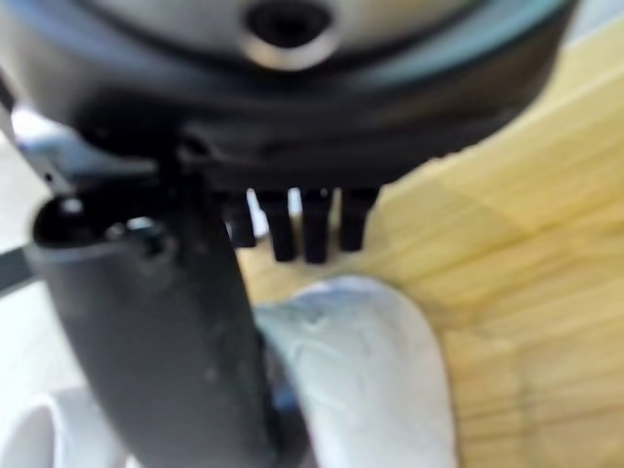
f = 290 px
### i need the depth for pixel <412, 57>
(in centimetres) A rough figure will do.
4

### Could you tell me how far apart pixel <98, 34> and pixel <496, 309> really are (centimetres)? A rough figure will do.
15

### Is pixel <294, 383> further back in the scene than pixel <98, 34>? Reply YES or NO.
YES.

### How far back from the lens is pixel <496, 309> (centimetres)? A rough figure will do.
13

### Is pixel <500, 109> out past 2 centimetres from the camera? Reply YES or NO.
YES.

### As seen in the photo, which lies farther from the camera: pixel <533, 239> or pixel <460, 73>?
pixel <533, 239>

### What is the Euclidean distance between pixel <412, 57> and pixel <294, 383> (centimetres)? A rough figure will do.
9

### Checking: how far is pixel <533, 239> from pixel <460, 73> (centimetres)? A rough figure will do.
12

